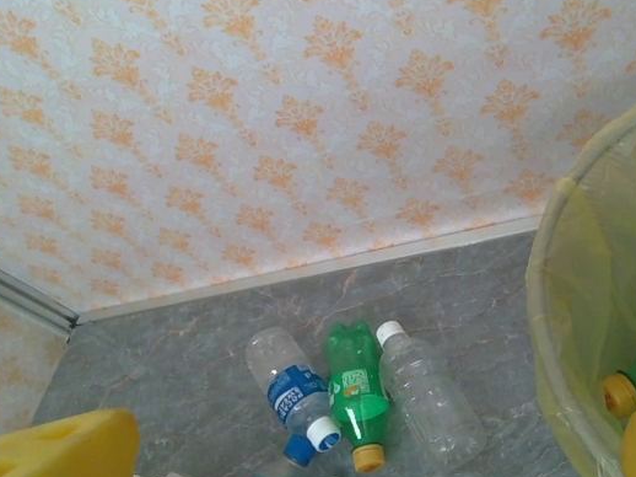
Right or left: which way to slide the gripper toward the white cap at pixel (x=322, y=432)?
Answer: left
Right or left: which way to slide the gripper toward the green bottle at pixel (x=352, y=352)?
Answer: left
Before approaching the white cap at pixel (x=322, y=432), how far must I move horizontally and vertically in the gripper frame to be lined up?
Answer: 0.061 metres left and 0.309 metres down
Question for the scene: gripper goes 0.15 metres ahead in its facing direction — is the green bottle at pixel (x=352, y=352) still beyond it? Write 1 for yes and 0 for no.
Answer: 1
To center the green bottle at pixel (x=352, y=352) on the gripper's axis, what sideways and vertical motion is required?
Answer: 0.031 metres left and 0.254 metres down
